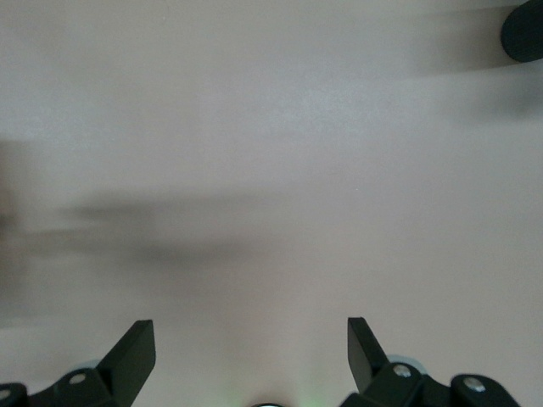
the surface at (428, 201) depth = 62.1 centimetres
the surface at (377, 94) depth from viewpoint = 58.6 centimetres
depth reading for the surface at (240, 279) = 65.1 centimetres
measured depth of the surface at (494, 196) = 61.8 centimetres
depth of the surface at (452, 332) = 67.0 centimetres
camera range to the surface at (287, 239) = 63.6 centimetres
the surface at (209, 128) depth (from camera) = 59.9 centimetres
